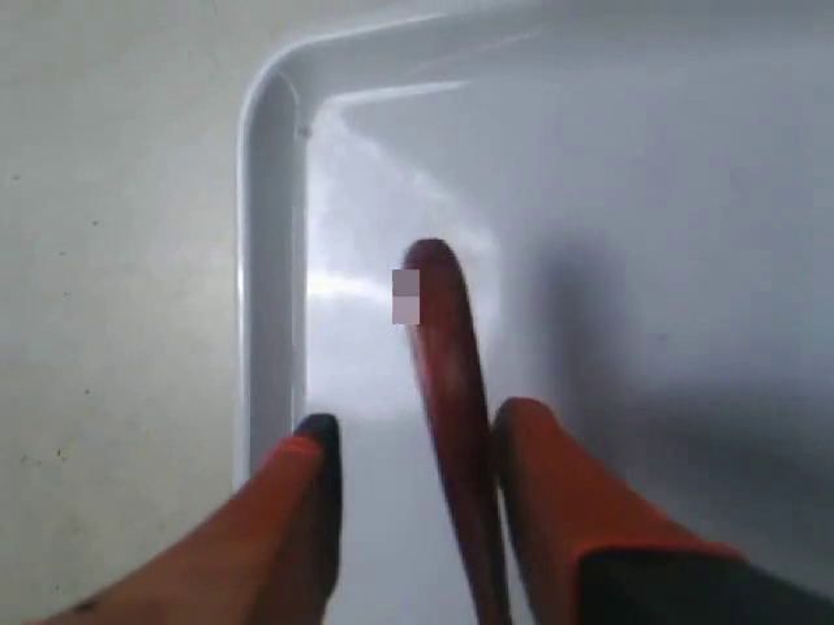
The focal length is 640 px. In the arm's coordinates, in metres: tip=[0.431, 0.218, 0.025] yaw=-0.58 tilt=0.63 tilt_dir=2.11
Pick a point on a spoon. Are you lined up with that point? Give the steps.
Spoon: pixel (450, 358)
Where the gripper would land if it went straight down: (517, 410)
Gap right in the image: about 0.012 m (measured in the arm's xy plane; from this camera angle, the point appears left of the landing spot)
Gap up in the image: about 0.024 m
Image right, in the arm's axes = (cos(yaw), sin(yaw)) = (cos(-0.58), sin(-0.58)) = (0.836, -0.548)
Image up, in the arm's axes = (-sin(yaw), cos(yaw)) = (0.548, 0.836)
Move = gap right * image right + gap up * image up = 0.012 * (0.836, -0.548) + 0.024 * (0.548, 0.836) = (0.023, 0.013) m
New position = tip + move = (0.431, 0.218) + (0.023, 0.013) = (0.454, 0.231) m
Length of the move = sqrt(0.023^2 + 0.013^2) = 0.026 m
Lined up (within 0.02 m)? 0.026 >= 0.02, so no
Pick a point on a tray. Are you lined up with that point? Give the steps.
Tray: pixel (270, 195)
Where the gripper would land if it went straight down: (517, 410)
Gap right in the image: about -0.080 m
Gap up in the image: about 0.053 m
Image right, in the arm's axes = (cos(yaw), sin(yaw)) = (cos(-0.58), sin(-0.58)) = (0.836, -0.548)
Image up, in the arm's axes = (-sin(yaw), cos(yaw)) = (0.548, 0.836)
Move = gap right * image right + gap up * image up = -0.080 * (0.836, -0.548) + 0.053 * (0.548, 0.836) = (-0.038, 0.088) m
New position = tip + move = (0.431, 0.218) + (-0.038, 0.088) = (0.393, 0.306) m
Length of the move = sqrt((-0.038)^2 + 0.088^2) = 0.096 m
Lined up (within 0.02 m)? 0.096 >= 0.02, so no
